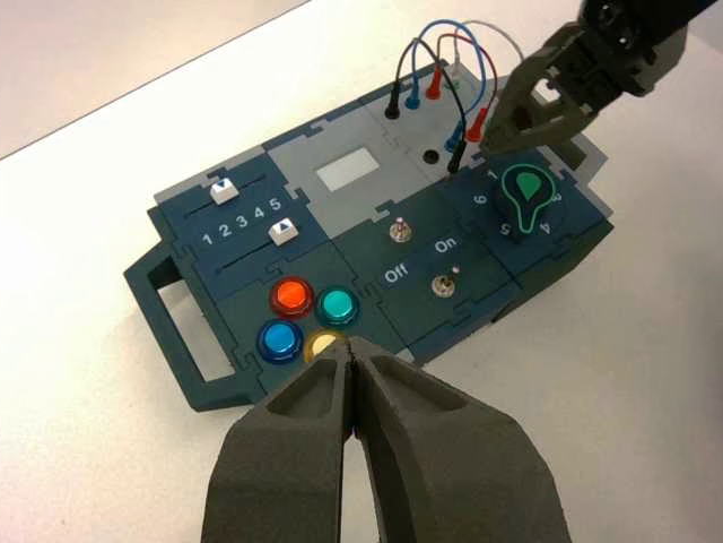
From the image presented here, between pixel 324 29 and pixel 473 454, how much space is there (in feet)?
1.995

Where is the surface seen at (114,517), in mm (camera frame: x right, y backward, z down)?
(-185, -348, 185)

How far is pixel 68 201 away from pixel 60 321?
12.6 centimetres

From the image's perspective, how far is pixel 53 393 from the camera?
379 millimetres

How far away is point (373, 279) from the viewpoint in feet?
1.191

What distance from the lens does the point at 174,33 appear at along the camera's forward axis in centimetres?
51.2

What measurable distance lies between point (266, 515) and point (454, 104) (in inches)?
16.92

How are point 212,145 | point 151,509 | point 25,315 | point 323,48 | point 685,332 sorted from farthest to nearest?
point 323,48 → point 212,145 → point 685,332 → point 25,315 → point 151,509

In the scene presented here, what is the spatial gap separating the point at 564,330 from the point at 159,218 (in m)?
0.355

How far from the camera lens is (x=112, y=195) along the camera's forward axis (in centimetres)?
46.4

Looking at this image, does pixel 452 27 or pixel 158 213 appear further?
pixel 452 27

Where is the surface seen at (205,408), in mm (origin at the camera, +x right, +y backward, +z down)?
(-106, -323, 93)

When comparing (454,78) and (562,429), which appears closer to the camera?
(562,429)

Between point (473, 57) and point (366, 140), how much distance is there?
0.261 meters

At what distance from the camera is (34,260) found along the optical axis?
0.425 m

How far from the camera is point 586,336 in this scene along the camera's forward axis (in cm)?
44.7

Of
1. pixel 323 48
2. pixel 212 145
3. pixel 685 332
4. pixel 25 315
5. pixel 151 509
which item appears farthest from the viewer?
pixel 323 48

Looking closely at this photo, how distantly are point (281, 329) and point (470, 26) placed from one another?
1.575ft

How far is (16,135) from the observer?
464 millimetres

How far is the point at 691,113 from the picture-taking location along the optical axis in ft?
1.889

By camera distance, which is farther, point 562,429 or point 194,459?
point 562,429

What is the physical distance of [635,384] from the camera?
43.2 cm

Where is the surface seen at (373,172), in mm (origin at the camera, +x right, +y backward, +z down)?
(9, -405, -81)
